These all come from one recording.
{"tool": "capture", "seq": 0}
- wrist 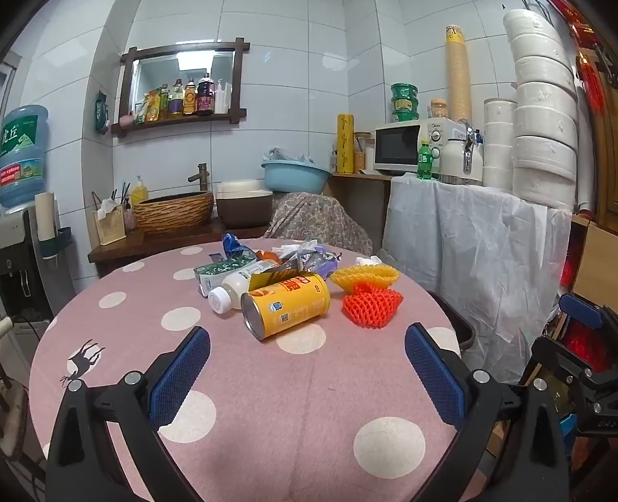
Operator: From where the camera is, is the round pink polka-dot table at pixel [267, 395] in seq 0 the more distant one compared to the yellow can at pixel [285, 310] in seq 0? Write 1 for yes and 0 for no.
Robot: 0
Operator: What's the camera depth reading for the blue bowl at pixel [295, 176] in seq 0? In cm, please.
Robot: 105.0 centimeters
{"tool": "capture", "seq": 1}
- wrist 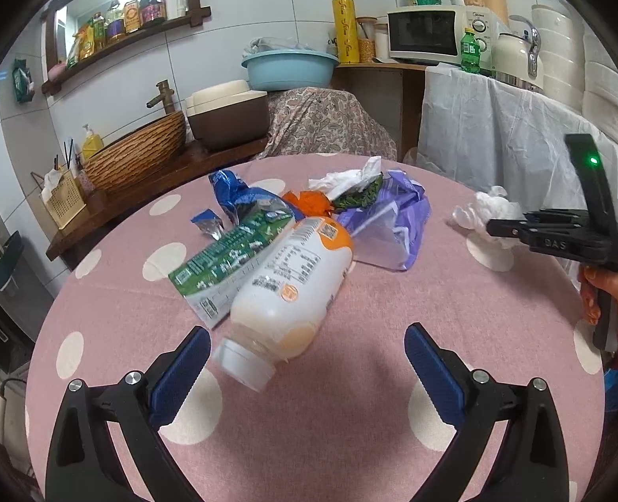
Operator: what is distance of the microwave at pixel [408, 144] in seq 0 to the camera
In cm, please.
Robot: 95.0 centimeters
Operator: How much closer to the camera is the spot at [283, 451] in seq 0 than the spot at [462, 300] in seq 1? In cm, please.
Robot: 3.0 centimeters
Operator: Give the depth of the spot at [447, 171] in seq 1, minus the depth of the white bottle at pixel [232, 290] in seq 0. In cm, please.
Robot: 26.7 centimeters
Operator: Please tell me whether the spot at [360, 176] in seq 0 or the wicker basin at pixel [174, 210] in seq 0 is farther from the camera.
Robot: the spot at [360, 176] in seq 0
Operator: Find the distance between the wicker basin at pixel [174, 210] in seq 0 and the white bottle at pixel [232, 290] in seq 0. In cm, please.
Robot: 65.8 centimeters
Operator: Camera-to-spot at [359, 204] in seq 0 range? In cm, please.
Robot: 151.1 centimeters
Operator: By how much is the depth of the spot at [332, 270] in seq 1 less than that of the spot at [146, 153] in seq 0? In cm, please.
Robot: 85.9 centimeters
